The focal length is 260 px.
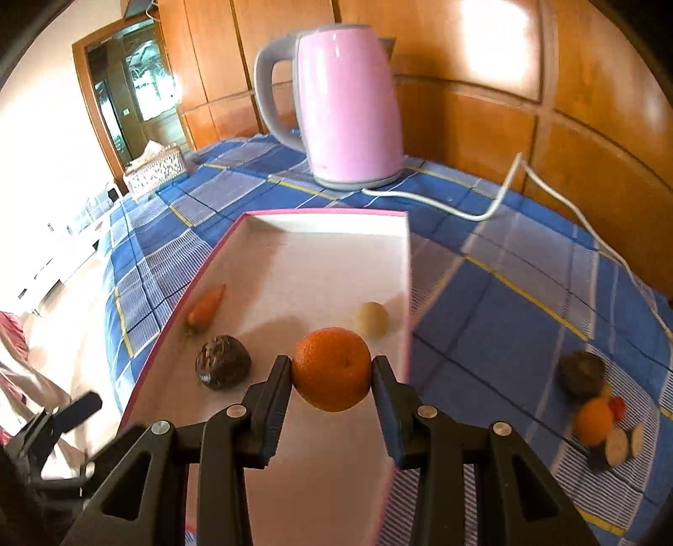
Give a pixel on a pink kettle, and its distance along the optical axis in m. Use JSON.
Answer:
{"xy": [349, 105], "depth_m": 0.255}

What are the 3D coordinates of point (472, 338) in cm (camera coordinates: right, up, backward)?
(11.2, -3.6, -18.1)

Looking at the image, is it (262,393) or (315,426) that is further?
(315,426)

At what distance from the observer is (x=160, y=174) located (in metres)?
0.498

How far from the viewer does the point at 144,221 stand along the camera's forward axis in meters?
0.424

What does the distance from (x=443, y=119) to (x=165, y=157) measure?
622 millimetres

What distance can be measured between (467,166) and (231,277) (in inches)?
16.00

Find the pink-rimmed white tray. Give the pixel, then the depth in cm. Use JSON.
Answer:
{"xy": [328, 212], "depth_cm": 26.2}

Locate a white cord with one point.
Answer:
(495, 204)

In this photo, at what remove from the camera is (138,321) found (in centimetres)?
23.2

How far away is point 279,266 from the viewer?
253 millimetres

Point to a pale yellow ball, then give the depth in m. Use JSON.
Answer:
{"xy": [372, 319], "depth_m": 0.176}

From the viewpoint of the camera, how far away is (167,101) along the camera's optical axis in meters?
2.535

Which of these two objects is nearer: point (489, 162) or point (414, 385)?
point (414, 385)

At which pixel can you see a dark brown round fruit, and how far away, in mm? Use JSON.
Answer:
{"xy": [223, 368], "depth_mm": 160}

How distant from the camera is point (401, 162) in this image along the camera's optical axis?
331mm

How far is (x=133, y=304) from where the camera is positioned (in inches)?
9.93

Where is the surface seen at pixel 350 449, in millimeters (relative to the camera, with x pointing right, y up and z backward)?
(12, -96, -138)

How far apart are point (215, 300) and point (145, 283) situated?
14.4cm

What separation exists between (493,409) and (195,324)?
24.3 centimetres

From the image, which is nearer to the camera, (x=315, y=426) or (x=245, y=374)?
(x=315, y=426)

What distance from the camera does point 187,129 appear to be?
1060 mm
